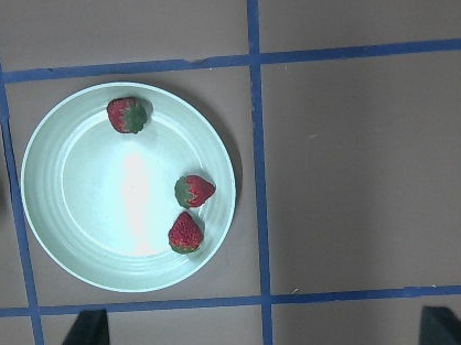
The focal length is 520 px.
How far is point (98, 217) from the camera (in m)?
0.50
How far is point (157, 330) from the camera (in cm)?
53.1
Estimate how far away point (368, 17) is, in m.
0.45
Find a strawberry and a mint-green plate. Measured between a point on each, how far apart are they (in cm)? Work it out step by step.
Strawberry: at (184, 234), depth ≈ 47.4 cm
Mint-green plate: at (100, 205), depth ≈ 49.4 cm
Gap across the image ≈ 8.6 cm
Depth gap = 49.4 - 47.4 = 2.0 cm
Distance = √(gap across the image² + depth gap²) = √(8.6² + 2.0²) = 8.8 cm
